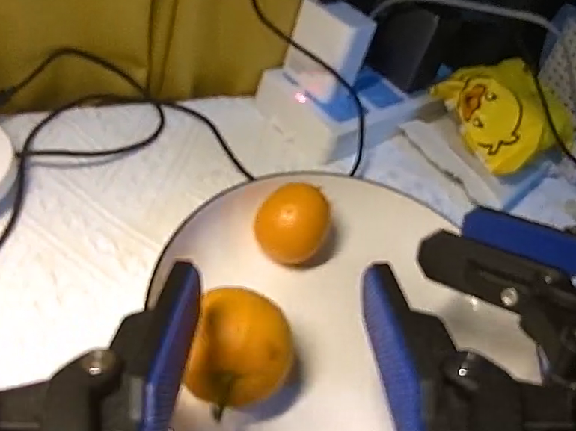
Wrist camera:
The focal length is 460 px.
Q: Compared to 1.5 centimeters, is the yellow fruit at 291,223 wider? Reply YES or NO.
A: YES.
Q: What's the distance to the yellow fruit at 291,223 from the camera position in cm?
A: 19.2
